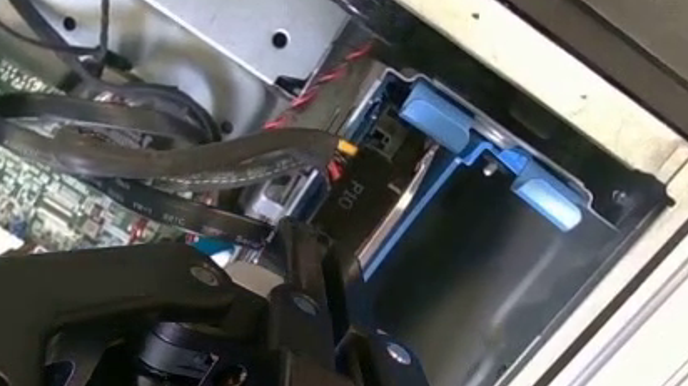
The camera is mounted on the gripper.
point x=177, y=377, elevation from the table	21.0 cm
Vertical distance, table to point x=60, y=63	0.0 cm
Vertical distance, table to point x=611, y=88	16.1 cm
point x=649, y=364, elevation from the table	0.0 cm
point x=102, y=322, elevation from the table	22.2 cm
